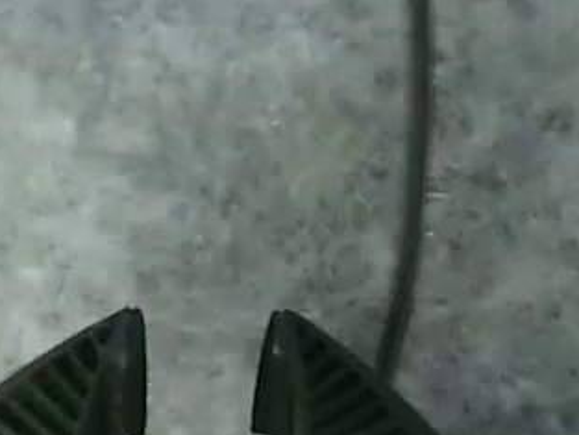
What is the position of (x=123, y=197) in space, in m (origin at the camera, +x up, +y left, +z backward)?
(0.003, 0.029, -0.142)

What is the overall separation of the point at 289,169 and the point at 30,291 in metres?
0.05

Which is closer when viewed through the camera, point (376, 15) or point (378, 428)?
point (378, 428)

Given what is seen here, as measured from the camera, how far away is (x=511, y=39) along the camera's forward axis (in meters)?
0.14

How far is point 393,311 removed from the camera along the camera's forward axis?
0.456 feet

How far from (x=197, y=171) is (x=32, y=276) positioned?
0.113ft

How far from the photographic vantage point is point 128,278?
0.14 meters

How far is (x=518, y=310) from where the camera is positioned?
0.14 meters

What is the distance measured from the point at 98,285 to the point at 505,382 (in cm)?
6.9

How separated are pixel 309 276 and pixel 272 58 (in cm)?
3.7

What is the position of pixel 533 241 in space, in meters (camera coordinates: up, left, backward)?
(-0.004, -0.039, -0.139)

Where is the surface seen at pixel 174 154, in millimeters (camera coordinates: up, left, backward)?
(11, 20, -141)

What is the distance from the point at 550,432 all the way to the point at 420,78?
6.1cm

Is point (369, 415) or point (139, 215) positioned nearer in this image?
point (369, 415)

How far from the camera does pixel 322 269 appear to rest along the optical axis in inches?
5.52

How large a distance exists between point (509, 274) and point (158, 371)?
2.38 inches

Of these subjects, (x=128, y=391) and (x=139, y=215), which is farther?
(x=139, y=215)

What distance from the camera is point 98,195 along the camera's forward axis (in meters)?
0.14

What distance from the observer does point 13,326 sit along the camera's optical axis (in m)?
0.14

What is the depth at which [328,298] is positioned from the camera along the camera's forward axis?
14.0 centimetres

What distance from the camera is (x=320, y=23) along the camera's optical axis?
0.14 m
